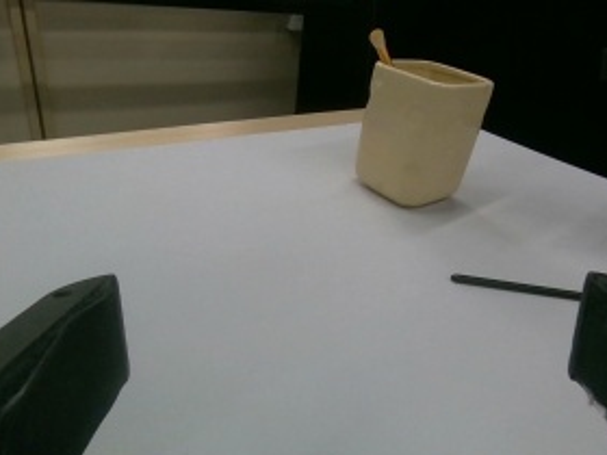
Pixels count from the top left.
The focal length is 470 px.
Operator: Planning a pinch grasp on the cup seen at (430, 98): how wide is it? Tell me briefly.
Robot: About 9.7 centimetres, judging by the image.
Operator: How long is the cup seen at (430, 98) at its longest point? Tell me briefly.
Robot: around 13.8 centimetres
